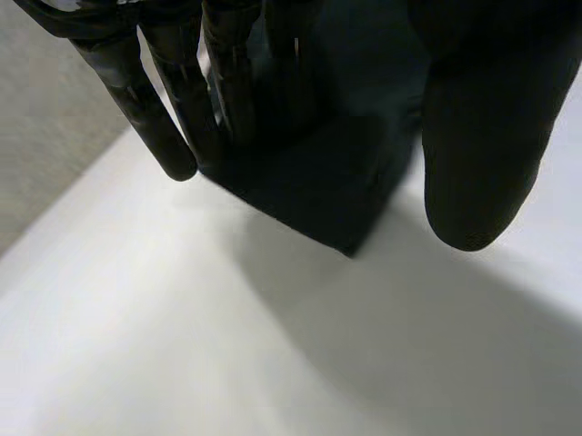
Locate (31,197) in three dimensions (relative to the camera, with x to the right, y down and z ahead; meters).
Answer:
(-0.388, -0.035, 0.526)

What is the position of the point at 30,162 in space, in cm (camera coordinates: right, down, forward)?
(-37.7, -8.5, 51.0)

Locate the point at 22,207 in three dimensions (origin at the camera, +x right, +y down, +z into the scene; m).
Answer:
(-0.399, -0.020, 0.523)

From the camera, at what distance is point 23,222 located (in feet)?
1.738

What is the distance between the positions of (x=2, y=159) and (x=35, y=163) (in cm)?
3.8

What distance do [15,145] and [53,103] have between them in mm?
79

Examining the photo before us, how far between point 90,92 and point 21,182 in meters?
0.164

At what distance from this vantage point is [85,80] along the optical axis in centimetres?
51.0

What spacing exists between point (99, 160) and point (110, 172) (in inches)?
4.35

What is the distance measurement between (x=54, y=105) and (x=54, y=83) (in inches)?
1.21

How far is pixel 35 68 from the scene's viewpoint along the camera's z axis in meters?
0.473

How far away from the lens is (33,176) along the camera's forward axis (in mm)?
519

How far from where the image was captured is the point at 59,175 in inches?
21.21

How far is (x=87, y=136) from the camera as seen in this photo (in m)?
0.540

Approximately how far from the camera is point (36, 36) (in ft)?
1.510

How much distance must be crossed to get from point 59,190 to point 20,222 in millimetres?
71

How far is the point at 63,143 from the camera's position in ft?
1.721

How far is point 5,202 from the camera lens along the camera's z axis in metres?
0.507
